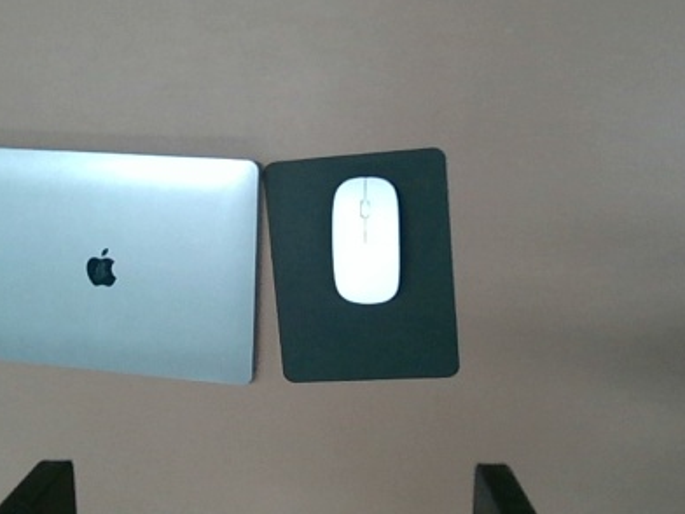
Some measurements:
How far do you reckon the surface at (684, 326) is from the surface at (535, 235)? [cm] 15.0cm.
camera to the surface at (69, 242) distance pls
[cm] 63.7cm.
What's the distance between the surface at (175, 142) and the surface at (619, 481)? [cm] 51.0cm.
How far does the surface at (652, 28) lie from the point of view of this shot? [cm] 56.4cm.
